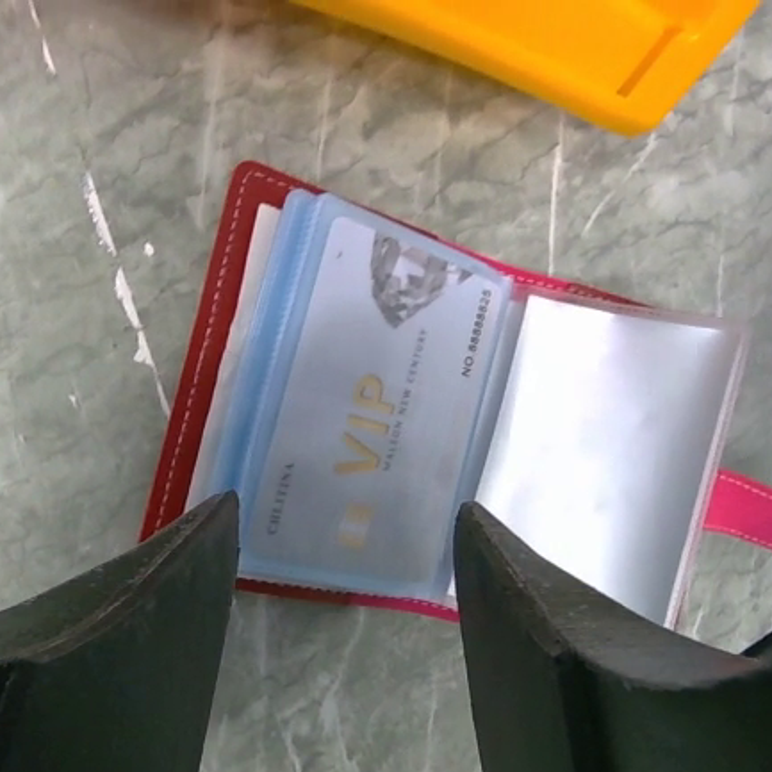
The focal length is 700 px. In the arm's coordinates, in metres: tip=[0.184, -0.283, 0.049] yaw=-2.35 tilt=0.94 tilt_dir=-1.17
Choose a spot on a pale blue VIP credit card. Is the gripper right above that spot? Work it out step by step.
Pale blue VIP credit card: at (357, 482)
Going straight down, the gripper lands at: (299, 499)
Gap right in the picture: about 0.016 m
Gap up in the picture: about 0.004 m
Picture right, in the arm's axes = (cos(yaw), sin(yaw)) = (cos(-2.35), sin(-2.35)) = (-0.703, -0.711)
Picture up, in the arm's axes = (-sin(yaw), cos(yaw)) = (0.711, -0.703)
Move = gap right * picture right + gap up * picture up = 0.016 * (-0.703, -0.711) + 0.004 * (0.711, -0.703) = (-0.008, -0.014) m
New position = tip + move = (0.184, -0.283) + (-0.008, -0.014) = (0.176, -0.297) m
Distance to move = sqrt((-0.008)^2 + (-0.014)^2) = 0.016 m
Lined up (within 0.02 m)? 0.016 < 0.02, so yes
